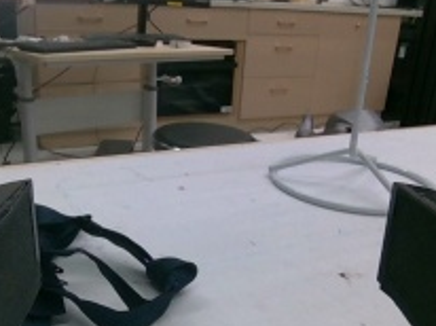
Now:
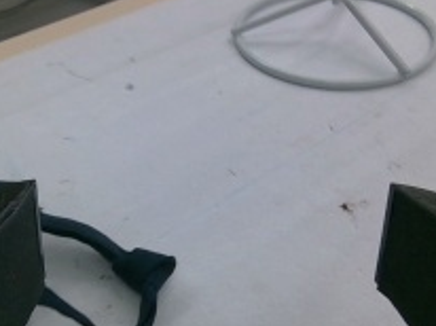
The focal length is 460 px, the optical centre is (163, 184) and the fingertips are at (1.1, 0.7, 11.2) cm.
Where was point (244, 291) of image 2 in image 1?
[249, 307]
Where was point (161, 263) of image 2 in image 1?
[185, 265]
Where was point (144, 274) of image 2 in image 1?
[169, 270]
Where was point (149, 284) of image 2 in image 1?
[173, 276]
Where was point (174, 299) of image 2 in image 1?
[188, 303]
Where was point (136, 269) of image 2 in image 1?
[162, 268]
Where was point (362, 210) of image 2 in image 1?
[357, 279]
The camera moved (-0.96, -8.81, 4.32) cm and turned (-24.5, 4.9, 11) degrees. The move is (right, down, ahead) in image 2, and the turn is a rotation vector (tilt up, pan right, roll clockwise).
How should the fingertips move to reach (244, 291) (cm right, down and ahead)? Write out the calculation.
Match in image 1: (249, 307)
Lens distortion: small
Without the rotation = (249, 307) rotated by (24.5, -4.9, -11) degrees = (210, 93)
Parallax in y = 93 − 291 = -198 px
Pixels from centre = 93 − 184 = -91 px
Depth = (focal length × move down − pixels from centre × move ahead) / parallax = (460 × (-8.81) − (-91) × 4.32) / (-198) = (-4052.6 − (-393.12)) / (-198) = -3659.48 / (-198) = 18.5 cm
Right of the camera = (x − centre x) × depth / focal length = (244 − 163) × 18.5 / 460 = 3.3 cm
Down from the camera = (y − centre y) × depth / focal length = (291 − 184) × 18.5 / 460 = 4.3 cm
From the fingertips = (right, down, depth) − fingertips = (3.3, 4.3, 18.5) − (1.1, 0.7, 11.2) = (2.2, 3.6, 7.3) cm
Would the fingertips close on that exact spot? no
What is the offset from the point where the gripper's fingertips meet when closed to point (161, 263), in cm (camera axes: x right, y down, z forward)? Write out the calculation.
Match in image 1: (185, 265)
Lens distortion: small
Without the rotation = (185, 265) rotated by (24.5, -4.9, -11) degrees = (141, 64)
Parallax in y = 64 − 263 = -199 px
Pixels from centre = 64 − 184 = -120 px
Depth = (focal length × move down − pixels from centre × move ahead) / parallax = (460 × (-8.81) − (-120) × 4.32) / (-199) = (-4052.6 − (-518.4)) / (-199) = -3534.2 / (-199) = 17.8 cm
Right of the camera = (x − centre x) × depth / focal length = (161 − 163) × 17.8 / 460 = -0.1 cm
Down from the camera = (y − centre y) × depth / focal length = (263 − 184) × 17.8 / 460 = 3.1 cm
From the fingertips = (right, down, depth) − fingertips = (-0.1, 3.1, 17.8) − (1.1, 0.7, 11.2) = (-1.2, 2.4, 6.6) cm
Would the fingertips close on that exact spot? no
